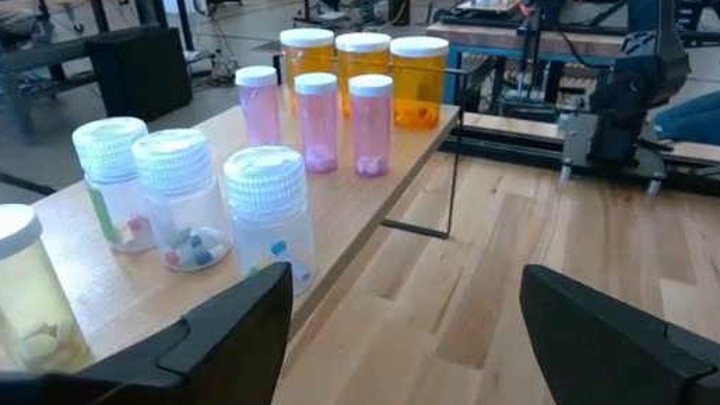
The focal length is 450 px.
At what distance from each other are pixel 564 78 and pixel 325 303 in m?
3.101

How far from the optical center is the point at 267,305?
3.37 inches

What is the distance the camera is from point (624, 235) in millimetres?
482

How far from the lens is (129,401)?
0.044m

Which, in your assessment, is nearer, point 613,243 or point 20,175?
point 613,243

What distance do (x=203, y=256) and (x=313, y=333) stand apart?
0.183m

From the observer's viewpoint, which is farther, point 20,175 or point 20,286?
point 20,175

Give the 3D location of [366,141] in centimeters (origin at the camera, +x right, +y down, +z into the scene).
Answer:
(0.5, -3.8, 28.7)

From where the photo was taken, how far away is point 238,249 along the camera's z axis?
0.200 metres

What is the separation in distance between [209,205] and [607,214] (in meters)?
0.477

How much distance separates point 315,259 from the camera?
22.3 centimetres

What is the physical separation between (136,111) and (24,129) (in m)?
0.711

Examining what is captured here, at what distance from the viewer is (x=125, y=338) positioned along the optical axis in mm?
183

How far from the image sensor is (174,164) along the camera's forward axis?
0.622 ft

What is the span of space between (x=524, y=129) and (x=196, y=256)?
63.1 centimetres

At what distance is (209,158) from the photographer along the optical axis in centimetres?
20.3

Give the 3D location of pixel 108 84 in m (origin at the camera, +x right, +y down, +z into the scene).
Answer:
(-1.706, -0.801, 3.117)

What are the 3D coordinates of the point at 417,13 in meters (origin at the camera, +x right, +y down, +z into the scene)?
(0.655, -2.157, 5.150)

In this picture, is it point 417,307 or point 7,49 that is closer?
point 417,307

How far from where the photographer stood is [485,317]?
1.261ft

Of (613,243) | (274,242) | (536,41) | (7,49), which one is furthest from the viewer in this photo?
(7,49)

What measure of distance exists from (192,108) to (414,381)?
3526mm

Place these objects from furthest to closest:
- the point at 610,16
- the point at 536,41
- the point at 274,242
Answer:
the point at 610,16, the point at 536,41, the point at 274,242
